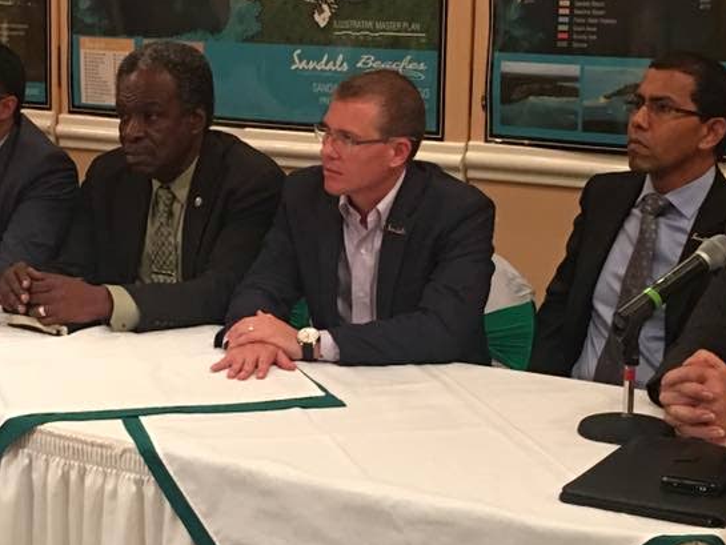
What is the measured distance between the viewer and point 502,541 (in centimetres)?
218

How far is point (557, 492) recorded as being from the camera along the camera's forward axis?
7.52 ft

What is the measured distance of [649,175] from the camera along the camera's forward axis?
12.1ft

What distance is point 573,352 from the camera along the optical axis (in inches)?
146

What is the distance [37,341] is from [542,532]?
4.55 ft

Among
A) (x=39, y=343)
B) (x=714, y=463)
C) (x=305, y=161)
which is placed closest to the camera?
(x=714, y=463)

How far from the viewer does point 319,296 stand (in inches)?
137

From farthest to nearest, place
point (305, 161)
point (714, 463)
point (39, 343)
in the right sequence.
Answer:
point (305, 161) → point (39, 343) → point (714, 463)

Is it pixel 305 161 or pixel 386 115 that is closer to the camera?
pixel 386 115

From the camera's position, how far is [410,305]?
337cm

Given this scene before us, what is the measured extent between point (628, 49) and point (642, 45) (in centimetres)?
4

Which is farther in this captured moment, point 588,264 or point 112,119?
point 112,119

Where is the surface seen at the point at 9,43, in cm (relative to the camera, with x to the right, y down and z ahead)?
(-120, -78, 516)

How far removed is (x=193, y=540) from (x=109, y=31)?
113 inches

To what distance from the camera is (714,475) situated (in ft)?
7.47

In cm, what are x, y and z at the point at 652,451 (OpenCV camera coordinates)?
(45, 28, 244)

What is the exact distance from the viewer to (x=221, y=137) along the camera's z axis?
153 inches

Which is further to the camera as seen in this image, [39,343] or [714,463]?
[39,343]

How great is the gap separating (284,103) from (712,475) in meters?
2.66

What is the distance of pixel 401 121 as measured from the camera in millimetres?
3315

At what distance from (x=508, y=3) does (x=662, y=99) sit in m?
0.77

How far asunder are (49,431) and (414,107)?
1191mm

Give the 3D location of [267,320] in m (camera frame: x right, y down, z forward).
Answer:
(-0.19, 0.10, 3.07)
